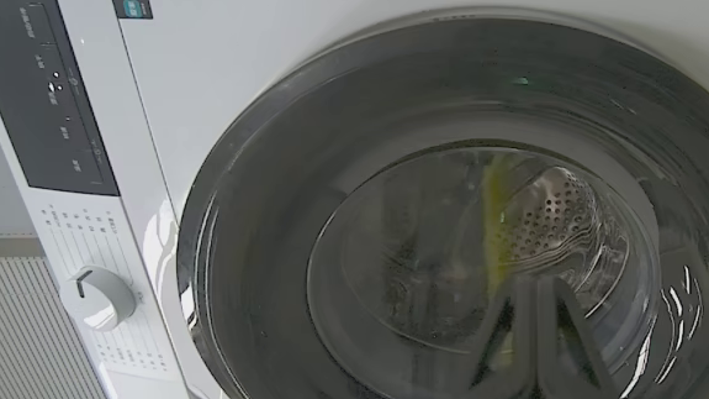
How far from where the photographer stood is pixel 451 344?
0.57m

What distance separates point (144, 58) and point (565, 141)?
28.1 centimetres

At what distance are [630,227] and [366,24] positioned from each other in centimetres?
25.2

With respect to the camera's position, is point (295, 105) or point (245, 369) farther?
point (245, 369)

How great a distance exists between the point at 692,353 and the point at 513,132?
0.25 meters

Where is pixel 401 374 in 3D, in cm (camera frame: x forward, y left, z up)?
(57.2, -4.3, -16.3)

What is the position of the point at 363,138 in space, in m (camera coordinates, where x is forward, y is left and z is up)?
(0.405, -0.006, 0.039)

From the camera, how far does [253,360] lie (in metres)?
0.51

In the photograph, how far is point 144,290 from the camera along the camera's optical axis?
0.54m

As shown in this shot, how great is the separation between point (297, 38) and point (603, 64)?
0.20 meters

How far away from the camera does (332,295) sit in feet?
1.76

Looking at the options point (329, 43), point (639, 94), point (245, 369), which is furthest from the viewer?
point (245, 369)

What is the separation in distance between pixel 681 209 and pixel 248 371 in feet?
1.17

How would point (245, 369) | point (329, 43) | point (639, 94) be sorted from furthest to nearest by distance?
point (245, 369), point (329, 43), point (639, 94)

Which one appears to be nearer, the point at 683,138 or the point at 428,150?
the point at 683,138

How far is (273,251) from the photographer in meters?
0.47

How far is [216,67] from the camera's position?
43.5 centimetres

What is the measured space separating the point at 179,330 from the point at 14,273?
1.24 metres

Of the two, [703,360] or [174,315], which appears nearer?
[703,360]

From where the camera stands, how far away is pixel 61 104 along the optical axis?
0.47m

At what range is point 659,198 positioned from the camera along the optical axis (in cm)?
40.2

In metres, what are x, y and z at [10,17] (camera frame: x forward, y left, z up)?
(0.447, 0.215, 0.116)

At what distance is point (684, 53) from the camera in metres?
0.37
